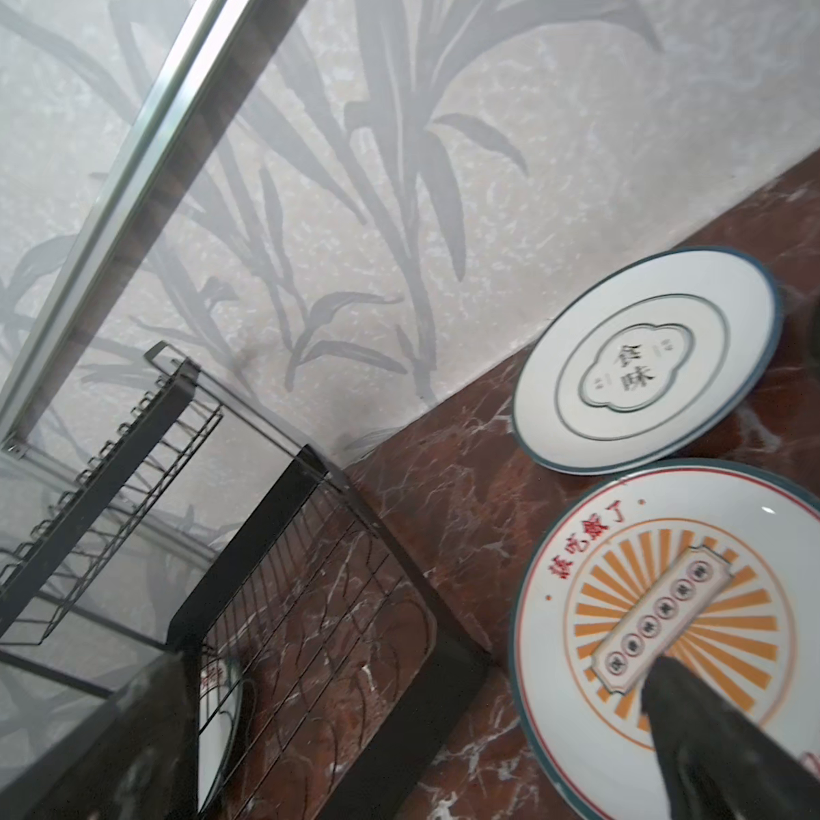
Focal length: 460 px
**Question:** Is the white plate at (655, 351) less than 20 inches from where the fingers end? Answer yes or no.
**Answer:** yes

